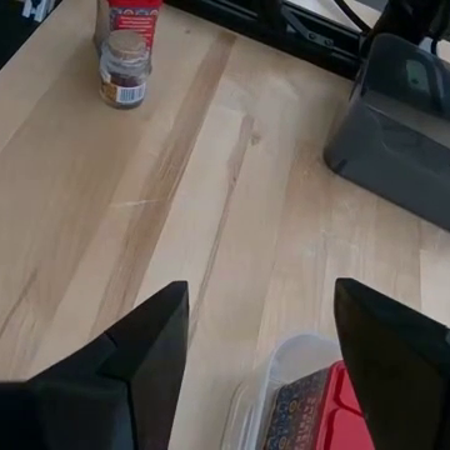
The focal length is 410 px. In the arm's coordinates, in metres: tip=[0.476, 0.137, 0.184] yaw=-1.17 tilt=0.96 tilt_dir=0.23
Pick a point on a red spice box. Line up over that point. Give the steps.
Red spice box: pixel (316, 423)
Where the gripper would land: (169, 408)
Offset right in the image ≈ 0.070 m
Offset up in the image ≈ -0.015 m
Image right, in the arm's axes = (cos(yaw), sin(yaw)) = (cos(-1.17), sin(-1.17)) = (0.390, -0.921)
Image up, in the arm's axes = (-sin(yaw), cos(yaw)) = (0.921, 0.390)
Move = offset right × image right + offset up × image up = 0.070 × (0.390, -0.921) + (-0.015) × (0.921, 0.390) = (0.013, -0.070) m
Goal = tip + move = (0.476, 0.137) + (0.013, -0.070) = (0.489, 0.067) m
Length of the move = √(0.013² + (-0.070)²) = 0.071 m
Lined up before moving (within 0.02 m)? 0.071 ≥ 0.02, so no
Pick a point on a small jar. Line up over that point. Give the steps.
Small jar: pixel (125, 54)
Where the gripper would land: (169, 408)
Offset right in the image ≈ -0.063 m
Offset up in the image ≈ 0.251 m
Image right, in the arm's axes = (cos(yaw), sin(yaw)) = (cos(-1.17), sin(-1.17)) = (0.390, -0.921)
Image up, in the arm's axes = (-sin(yaw), cos(yaw)) = (0.921, 0.390)
Move = offset right × image right + offset up × image up = -0.063 × (0.390, -0.921) + 0.251 × (0.921, 0.390) = (0.207, 0.156) m
Goal = tip + move = (0.476, 0.137) + (0.207, 0.156) = (0.683, 0.293) m
Length of the move = √(0.207² + 0.156²) = 0.259 m
Lined up before moving (within 0.02 m)? 0.259 ≥ 0.02, so no
